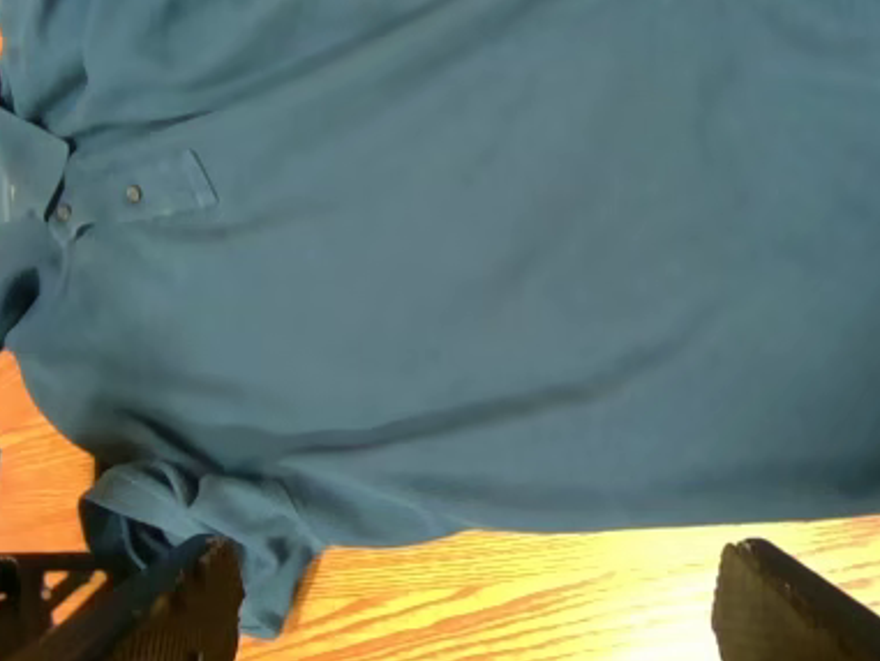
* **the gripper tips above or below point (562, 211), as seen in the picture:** below
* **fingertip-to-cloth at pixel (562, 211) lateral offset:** right 1.5 inches
